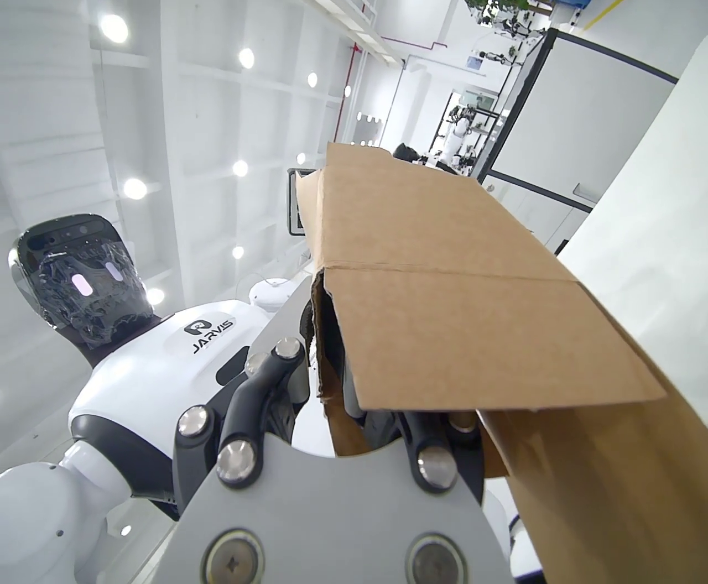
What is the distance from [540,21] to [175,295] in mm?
7565

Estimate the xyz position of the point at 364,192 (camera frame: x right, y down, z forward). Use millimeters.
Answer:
(11, -40, 116)

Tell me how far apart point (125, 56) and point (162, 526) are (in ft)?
21.74

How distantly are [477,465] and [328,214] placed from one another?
0.09 meters

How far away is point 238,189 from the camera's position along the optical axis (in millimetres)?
4565

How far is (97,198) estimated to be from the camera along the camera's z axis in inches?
108.59

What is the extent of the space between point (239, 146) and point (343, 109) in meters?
3.31

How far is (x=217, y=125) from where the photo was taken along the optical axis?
3818mm

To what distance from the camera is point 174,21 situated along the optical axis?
2.79 metres

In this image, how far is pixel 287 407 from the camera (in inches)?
3.42

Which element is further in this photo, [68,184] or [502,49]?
[502,49]

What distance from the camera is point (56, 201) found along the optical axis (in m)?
2.43

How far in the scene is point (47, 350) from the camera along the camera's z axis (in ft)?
9.91

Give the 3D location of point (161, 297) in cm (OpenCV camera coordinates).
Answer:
(-266.5, 20.6, 398.8)

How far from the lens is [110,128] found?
110.57 inches

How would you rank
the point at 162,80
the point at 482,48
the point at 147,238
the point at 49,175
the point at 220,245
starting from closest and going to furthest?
the point at 49,175
the point at 162,80
the point at 147,238
the point at 220,245
the point at 482,48

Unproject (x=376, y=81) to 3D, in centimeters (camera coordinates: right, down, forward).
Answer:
(95.0, -495.7, 626.3)

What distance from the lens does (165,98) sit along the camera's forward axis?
2.96m

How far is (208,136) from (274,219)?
2.01m

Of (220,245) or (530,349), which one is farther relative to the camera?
(220,245)

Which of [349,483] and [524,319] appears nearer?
[349,483]

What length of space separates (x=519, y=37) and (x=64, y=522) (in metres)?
7.37

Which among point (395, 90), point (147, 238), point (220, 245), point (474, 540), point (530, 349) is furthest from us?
point (395, 90)
